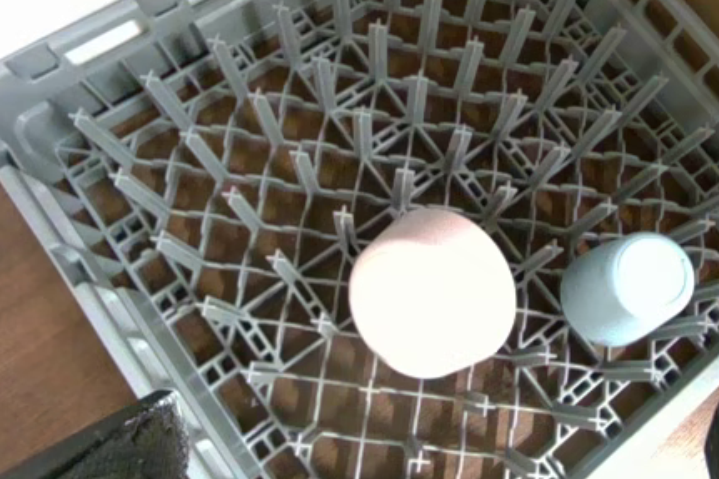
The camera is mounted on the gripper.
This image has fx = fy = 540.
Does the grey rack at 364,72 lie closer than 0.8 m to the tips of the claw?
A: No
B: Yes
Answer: B
